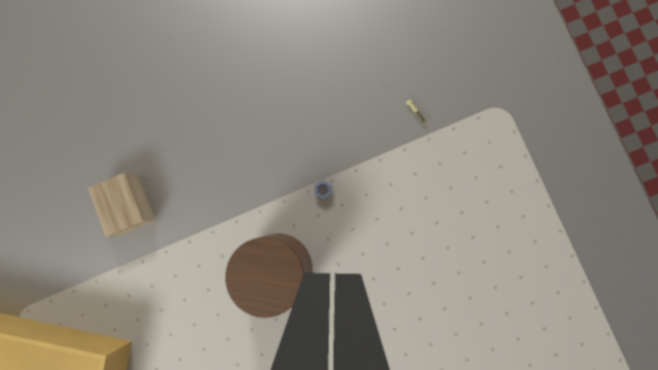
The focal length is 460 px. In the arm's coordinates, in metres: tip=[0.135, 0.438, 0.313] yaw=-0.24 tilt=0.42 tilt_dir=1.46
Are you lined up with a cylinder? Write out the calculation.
Cylinder: pixel (266, 274)
Where the gripper would land: (352, 237)
Offset right in the image ≈ -0.056 m
Offset up in the image ≈ -0.024 m
Image right, in the arm's axes = (cos(yaw), sin(yaw)) = (cos(-0.24), sin(-0.24)) = (0.971, -0.238)
Image up, in the arm's axes = (-sin(yaw), cos(yaw)) = (0.238, 0.971)
Move = offset right × image right + offset up × image up = -0.056 × (0.971, -0.238) + (-0.024) × (0.238, 0.971) = (-0.060, -0.010) m
New position = tip + move = (0.135, 0.438) + (-0.060, -0.010) = (0.075, 0.428) m
Length of the move = √((-0.060)² + (-0.010)²) = 0.061 m
Lined up (within 0.02 m)? 0.061 ≥ 0.02, so no
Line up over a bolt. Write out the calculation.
Bolt: pixel (415, 110)
Where the gripper would land: (352, 237)
Offset right in the image ≈ 0.048 m
Offset up in the image ≈ 0.099 m
Image right, in the arm's axes = (cos(yaw), sin(yaw)) = (cos(-0.24), sin(-0.24)) = (0.971, -0.238)
Image up, in the arm's axes = (-sin(yaw), cos(yaw)) = (0.238, 0.971)
Move = offset right × image right + offset up × image up = 0.048 × (0.971, -0.238) + 0.099 × (0.238, 0.971) = (0.070, 0.085) m
New position = tip + move = (0.135, 0.438) + (0.070, 0.085) = (0.205, 0.523) m
Length of the move = √(0.070² + 0.085²) = 0.110 m
Lined up to begin with (within 0.02 m)? 0.110 ≥ 0.02, so no
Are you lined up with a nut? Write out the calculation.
Nut: pixel (317, 189)
Where the gripper would land: (352, 237)
Offset right in the image ≈ -0.027 m
Offset up in the image ≈ 0.037 m
Image right, in the arm's axes = (cos(yaw), sin(yaw)) = (cos(-0.24), sin(-0.24)) = (0.971, -0.238)
Image up, in the arm's axes = (-sin(yaw), cos(yaw)) = (0.238, 0.971)
Move = offset right × image right + offset up × image up = -0.027 × (0.971, -0.238) + 0.037 × (0.238, 0.971) = (-0.017, 0.042) m
New position = tip + move = (0.135, 0.438) + (-0.017, 0.042) = (0.118, 0.480) m
Length of the move = √((-0.017)² + 0.042²) = 0.045 m
Lined up (within 0.02 m)? 0.045 ≥ 0.02, so no
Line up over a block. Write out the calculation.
Block: pixel (121, 204)
Where the gripper would land: (352, 237)
Offset right in the image ≈ -0.175 m
Offset up in the image ≈ 0.023 m
Image right, in the arm's axes = (cos(yaw), sin(yaw)) = (cos(-0.24), sin(-0.24)) = (0.971, -0.238)
Image up, in the arm's axes = (-sin(yaw), cos(yaw)) = (0.238, 0.971)
Move = offset right × image right + offset up × image up = -0.175 × (0.971, -0.238) + 0.023 × (0.238, 0.971) = (-0.164, 0.064) m
New position = tip + move = (0.135, 0.438) + (-0.164, 0.064) = (-0.029, 0.502) m
Length of the move = √((-0.164)² + 0.064²) = 0.176 m
Lined up to begin with (within 0.02 m)? 0.176 ≥ 0.02, so no
